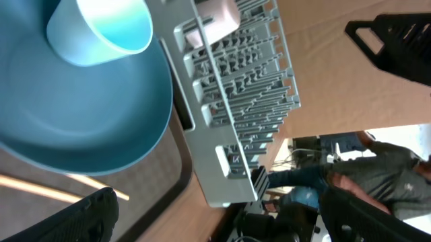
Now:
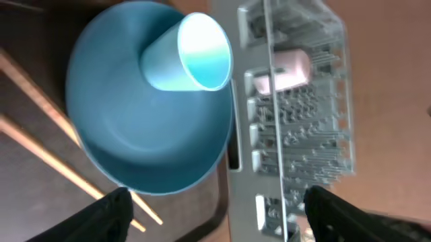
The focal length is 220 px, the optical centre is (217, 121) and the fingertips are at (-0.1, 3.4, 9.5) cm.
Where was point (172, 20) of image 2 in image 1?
out of view
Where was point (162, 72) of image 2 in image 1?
[75, 46]
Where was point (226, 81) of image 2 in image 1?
[152, 39]
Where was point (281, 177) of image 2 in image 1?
[232, 124]
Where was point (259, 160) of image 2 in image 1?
[209, 114]
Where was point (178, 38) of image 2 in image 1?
[77, 1]
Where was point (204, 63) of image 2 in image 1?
[121, 27]
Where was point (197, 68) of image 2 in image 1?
[115, 33]
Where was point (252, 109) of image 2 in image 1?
[190, 65]
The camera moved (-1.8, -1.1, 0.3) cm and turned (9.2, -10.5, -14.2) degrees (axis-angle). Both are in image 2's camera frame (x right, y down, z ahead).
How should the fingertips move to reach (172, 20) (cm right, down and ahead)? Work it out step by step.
In image 1: out of view, so can't triangulate
Estimated depth: about 24.8 cm
Right of the camera = (x - centre x) * depth / focal length = (172 - 217) * 24.8 / 220 = -5.1 cm
Down from the camera = (y - centre y) * depth / focal length = (20 - 121) * 24.8 / 220 = -11.4 cm
Offset = (right, down, depth) - fingertips = (-5.1, -11.4, 24.8) - (-0.1, 3.4, 9.5) = (-5.0, -14.8, 15.3) cm
Would the fingertips close on that exact spot? no
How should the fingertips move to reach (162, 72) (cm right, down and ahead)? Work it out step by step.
In image 1: (75, 46)
Lens distortion: small
Corrected for the turn = (75, 46) rotated by (-9.2, 10.5, 14.2) degrees = (146, 65)
Disparity in x = 146 - 162 = -16 px
Pixels from centre = 146 - 217 = -71 px
Depth = (focal length * move right - pixels from centre * move ahead) / disparity = (220 * (-1.8) - (-71) * 0.3) / (-16) = (-396 - (-21.3)) / (-16) = -374.7 / (-16) = 23.4 cm
Right of the camera = (x - centre x) * depth / focal length = (162 - 217) * 23.4 / 220 = -5.8 cm
Down from the camera = (y - centre y) * depth / focal length = (72 - 121) * 23.4 / 220 = -5.2 cm
Offset = (right, down, depth) - fingertips = (-5.8, -5.2, 23.4) - (-0.1, 3.4, 9.5) = (-5.7, -8.6, 13.9) cm
Would the fingertips close on that exact spot? no
